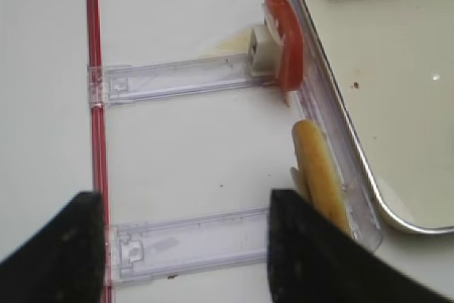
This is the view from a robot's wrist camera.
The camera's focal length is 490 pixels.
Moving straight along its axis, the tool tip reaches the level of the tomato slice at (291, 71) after 24.5 cm.
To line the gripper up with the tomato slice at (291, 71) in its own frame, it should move 8.0 cm right and 3.5 cm down.
